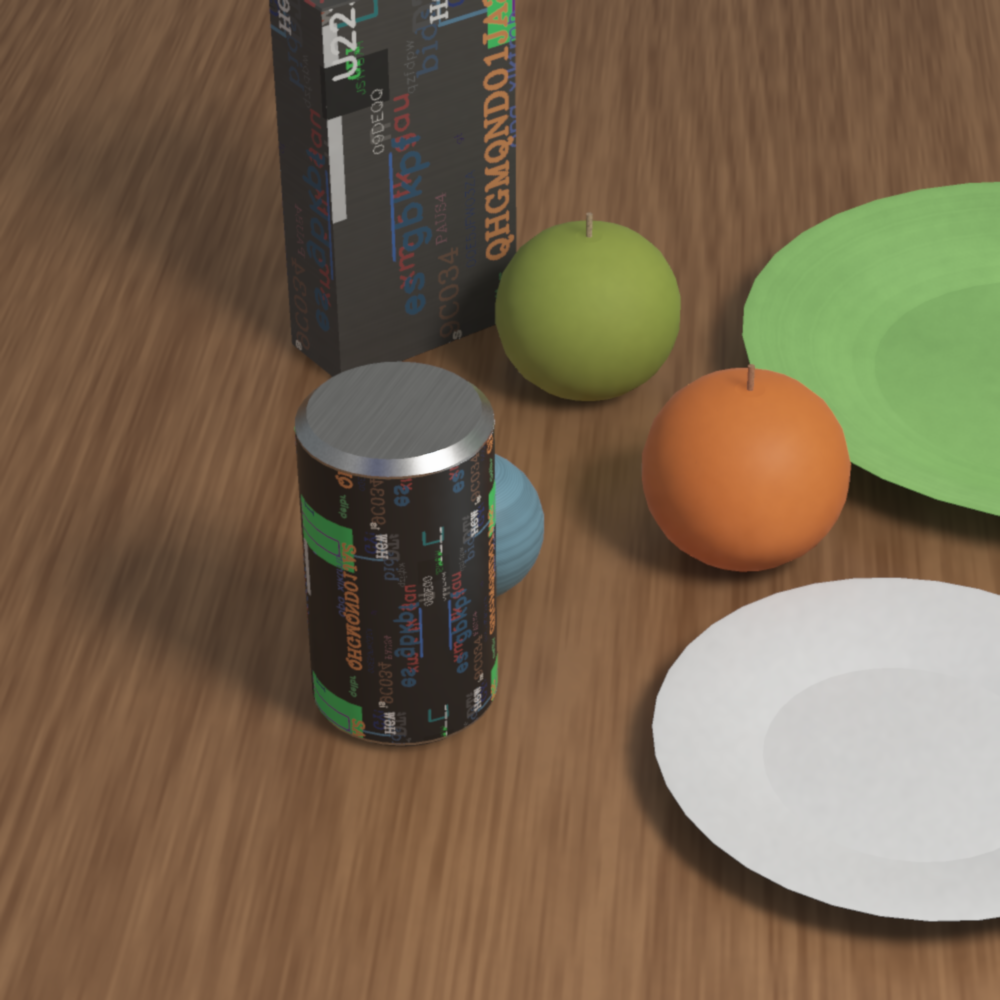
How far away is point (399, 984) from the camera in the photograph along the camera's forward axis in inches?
31.11

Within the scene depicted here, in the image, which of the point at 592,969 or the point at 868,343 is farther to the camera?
the point at 868,343

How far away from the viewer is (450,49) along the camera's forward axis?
1.01 metres

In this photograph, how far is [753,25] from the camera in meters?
1.35

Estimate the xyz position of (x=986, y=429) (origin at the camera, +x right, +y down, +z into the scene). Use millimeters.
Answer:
(198, -29, 1030)

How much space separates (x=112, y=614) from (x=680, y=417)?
224 mm

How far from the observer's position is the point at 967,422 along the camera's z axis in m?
1.03

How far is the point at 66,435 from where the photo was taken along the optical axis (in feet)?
3.41

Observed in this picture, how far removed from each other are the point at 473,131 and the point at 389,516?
0.906 ft

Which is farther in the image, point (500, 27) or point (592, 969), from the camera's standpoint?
point (500, 27)

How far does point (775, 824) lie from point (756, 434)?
15.5 centimetres

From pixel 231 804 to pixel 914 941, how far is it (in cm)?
23.2

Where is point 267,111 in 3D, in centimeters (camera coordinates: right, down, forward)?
(-11.7, -19.6, 127.3)

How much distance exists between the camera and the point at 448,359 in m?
1.08

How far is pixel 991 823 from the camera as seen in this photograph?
2.760 feet

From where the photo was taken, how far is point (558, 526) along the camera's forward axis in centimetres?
98.5

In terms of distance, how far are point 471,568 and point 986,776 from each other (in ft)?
0.62

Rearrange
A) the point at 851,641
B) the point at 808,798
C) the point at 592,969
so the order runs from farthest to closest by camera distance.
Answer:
1. the point at 851,641
2. the point at 808,798
3. the point at 592,969

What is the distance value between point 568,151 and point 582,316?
0.806 ft

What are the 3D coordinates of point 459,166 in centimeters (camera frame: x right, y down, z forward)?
(-1.7, -13.8, 104.8)

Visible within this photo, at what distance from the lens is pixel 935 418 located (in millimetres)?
1037

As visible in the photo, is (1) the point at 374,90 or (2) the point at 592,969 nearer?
(2) the point at 592,969

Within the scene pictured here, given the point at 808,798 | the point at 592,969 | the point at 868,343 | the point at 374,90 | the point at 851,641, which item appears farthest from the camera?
the point at 868,343
